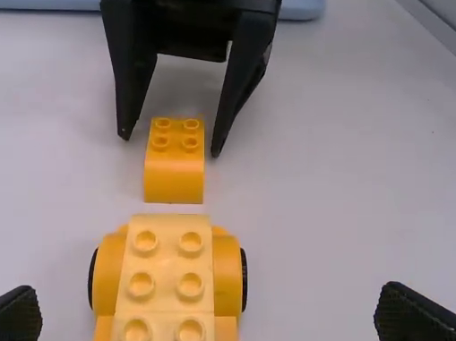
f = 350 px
> What lateral offset do the fingertips have to make up to be aligned with the yellow car at [163, 263]? Answer in a sentence.
Measured left/right from the fingertips, the yellow car at [163, 263] sits 16 millimetres to the left.
> How far does the hand have to reach forward to get level with the yellow car at [163, 263]? Answer in a sentence.
Projected onto the approach axis, the distance from the fingertips to the yellow car at [163, 263] comes to 28 millimetres.
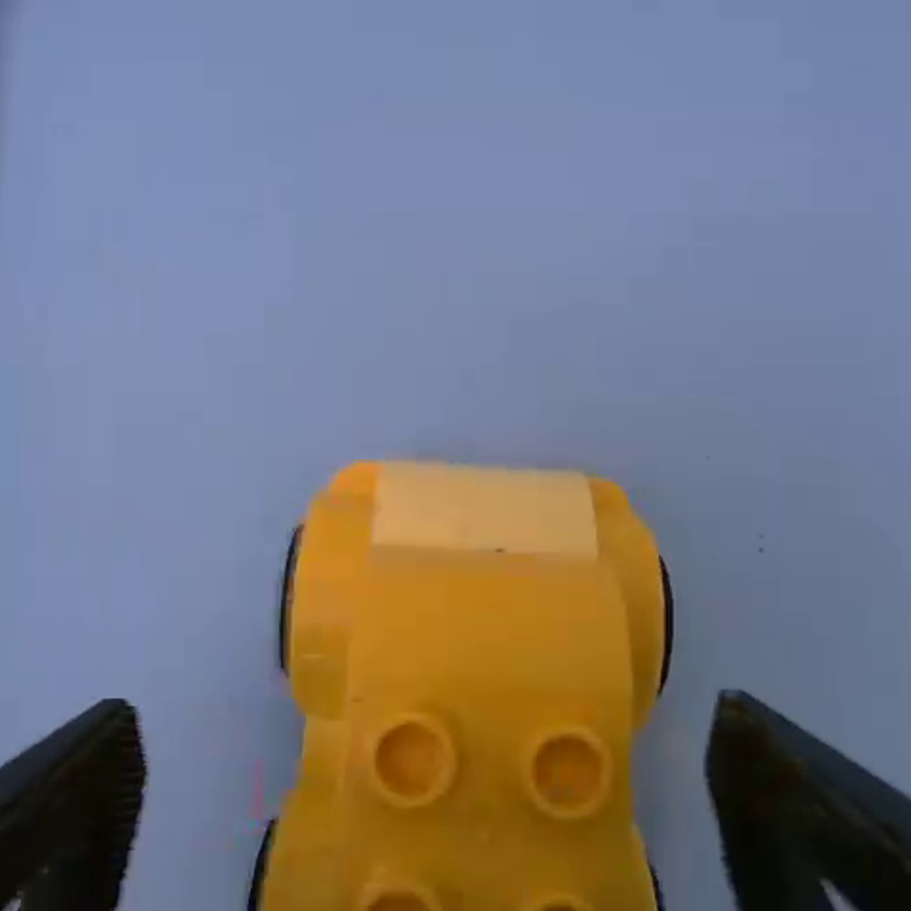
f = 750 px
> What lateral offset do the fingertips have to make up to be aligned with the car at [473, 629]? Answer in a sentence.
Measured left/right from the fingertips, the car at [473, 629] sits 6 millimetres to the right.
